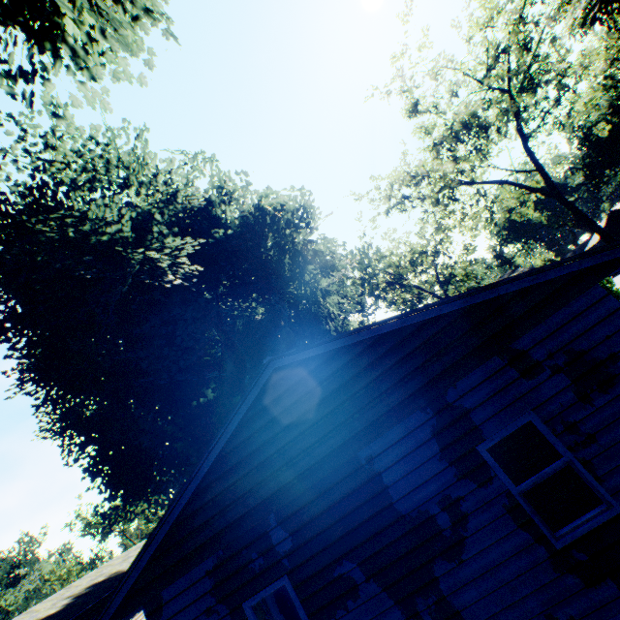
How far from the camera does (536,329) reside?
16.6 feet

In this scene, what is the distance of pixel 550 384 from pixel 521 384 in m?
0.39

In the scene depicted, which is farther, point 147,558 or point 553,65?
point 553,65

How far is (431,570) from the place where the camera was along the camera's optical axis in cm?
484

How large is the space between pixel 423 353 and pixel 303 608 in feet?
15.8

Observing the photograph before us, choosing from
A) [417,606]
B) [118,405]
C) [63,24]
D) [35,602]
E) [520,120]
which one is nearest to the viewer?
[417,606]

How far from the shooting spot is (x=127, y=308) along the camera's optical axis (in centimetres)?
1586

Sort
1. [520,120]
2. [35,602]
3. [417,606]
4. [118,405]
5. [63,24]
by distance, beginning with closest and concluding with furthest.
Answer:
[417,606] < [63,24] < [118,405] < [520,120] < [35,602]

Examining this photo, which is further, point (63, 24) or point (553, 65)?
point (553, 65)

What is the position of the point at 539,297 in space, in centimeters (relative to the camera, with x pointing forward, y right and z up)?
(514, 380, 20)

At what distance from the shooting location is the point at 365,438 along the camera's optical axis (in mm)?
5531

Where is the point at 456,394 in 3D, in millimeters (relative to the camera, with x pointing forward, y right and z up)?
(5227, 2474, -1429)

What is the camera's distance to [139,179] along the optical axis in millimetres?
14398

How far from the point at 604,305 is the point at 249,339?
2131cm

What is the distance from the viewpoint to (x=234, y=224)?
17703 millimetres

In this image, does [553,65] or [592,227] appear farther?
[592,227]

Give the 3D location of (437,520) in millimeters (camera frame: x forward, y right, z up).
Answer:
(4949, 2034, -3364)

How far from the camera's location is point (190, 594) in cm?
593

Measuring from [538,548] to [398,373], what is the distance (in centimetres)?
309

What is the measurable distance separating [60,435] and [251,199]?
79.0 ft

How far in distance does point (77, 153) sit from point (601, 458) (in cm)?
2164

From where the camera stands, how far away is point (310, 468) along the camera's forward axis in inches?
225

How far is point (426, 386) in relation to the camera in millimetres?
5398
